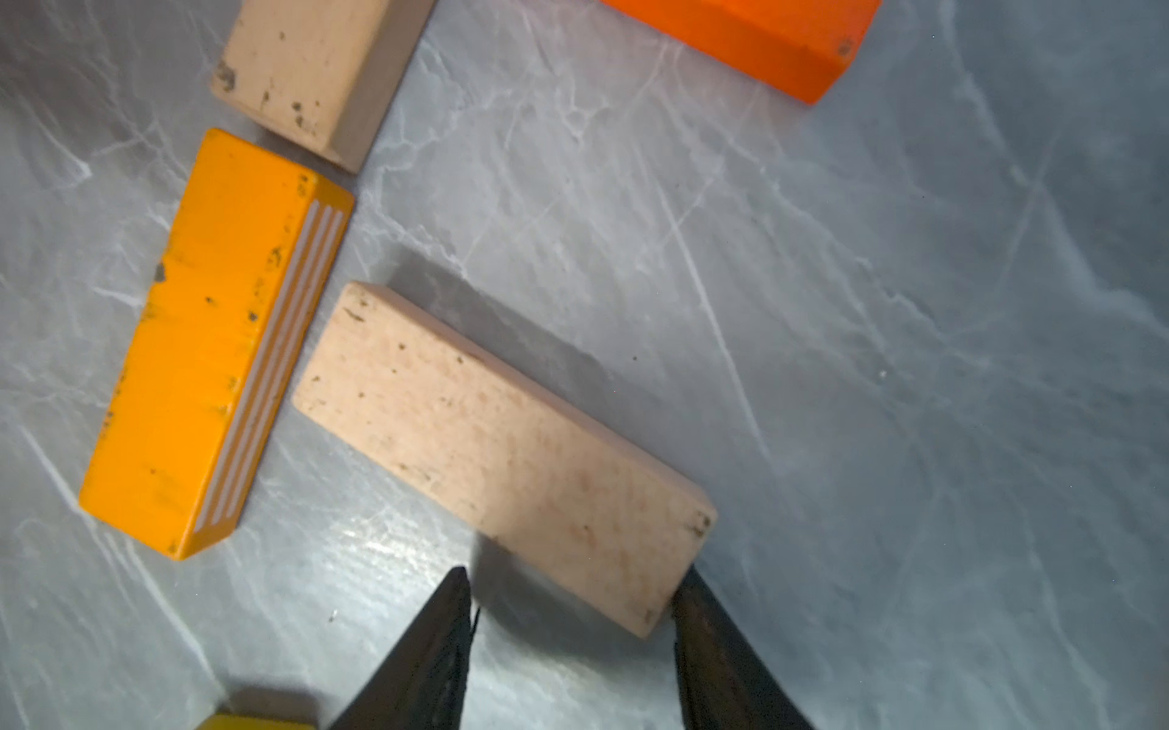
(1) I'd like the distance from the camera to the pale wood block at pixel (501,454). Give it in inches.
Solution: About 3.3 in.
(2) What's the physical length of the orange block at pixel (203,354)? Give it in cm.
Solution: It comes to about 8.6 cm.
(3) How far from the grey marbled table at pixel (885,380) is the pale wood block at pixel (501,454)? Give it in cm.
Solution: Around 8.8 cm.
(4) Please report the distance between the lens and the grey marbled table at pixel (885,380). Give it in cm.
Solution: Somewhere near 9.3 cm.
